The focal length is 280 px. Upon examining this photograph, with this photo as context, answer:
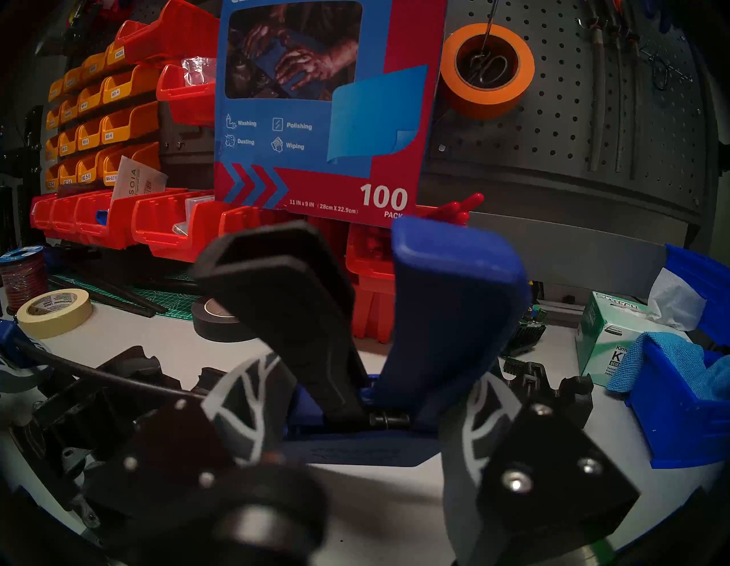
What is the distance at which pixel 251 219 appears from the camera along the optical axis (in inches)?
12.16

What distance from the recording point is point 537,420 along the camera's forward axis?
0.07 metres

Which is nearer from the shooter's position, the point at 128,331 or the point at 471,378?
the point at 471,378

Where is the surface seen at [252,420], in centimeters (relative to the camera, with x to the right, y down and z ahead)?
(-3.0, 3.9, 7.4)

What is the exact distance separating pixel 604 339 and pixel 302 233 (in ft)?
1.14

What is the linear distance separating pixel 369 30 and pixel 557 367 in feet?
1.27

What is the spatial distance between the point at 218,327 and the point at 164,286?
197 mm

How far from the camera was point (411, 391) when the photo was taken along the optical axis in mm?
92

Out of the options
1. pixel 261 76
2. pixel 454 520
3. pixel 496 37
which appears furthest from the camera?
pixel 496 37

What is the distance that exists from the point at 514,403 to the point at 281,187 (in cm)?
22.0

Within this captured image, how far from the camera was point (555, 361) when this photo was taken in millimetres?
318

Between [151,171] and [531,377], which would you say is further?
[151,171]

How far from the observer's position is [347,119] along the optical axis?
0.20m

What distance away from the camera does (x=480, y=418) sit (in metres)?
0.07

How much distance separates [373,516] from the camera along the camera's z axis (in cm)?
15.0

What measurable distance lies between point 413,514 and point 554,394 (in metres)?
0.17

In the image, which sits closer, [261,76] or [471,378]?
[471,378]

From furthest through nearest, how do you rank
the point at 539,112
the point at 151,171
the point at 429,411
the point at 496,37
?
the point at 151,171 → the point at 539,112 → the point at 496,37 → the point at 429,411

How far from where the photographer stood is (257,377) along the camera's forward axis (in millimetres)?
88

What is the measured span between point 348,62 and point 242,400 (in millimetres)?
219

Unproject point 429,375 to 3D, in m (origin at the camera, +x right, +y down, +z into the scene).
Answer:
(0.021, 0.029, 0.082)

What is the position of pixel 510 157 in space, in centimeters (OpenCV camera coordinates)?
(20.4, -16.6, 35.1)

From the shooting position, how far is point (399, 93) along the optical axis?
0.18 m
